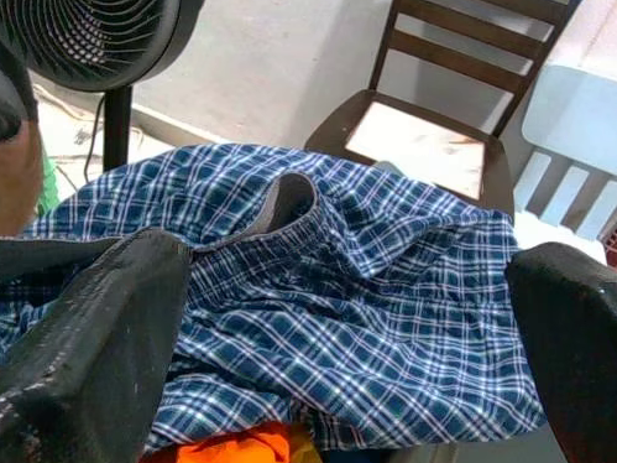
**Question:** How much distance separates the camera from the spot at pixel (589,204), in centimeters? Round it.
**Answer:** 121 centimeters

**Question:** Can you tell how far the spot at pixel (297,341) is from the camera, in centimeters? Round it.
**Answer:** 33 centimeters

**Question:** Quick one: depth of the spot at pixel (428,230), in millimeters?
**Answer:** 393 millimeters

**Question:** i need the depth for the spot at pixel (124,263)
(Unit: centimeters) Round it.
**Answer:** 8 centimeters

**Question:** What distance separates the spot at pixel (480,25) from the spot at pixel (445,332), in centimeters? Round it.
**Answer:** 92 centimeters

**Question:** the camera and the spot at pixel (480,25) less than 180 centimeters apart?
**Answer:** yep

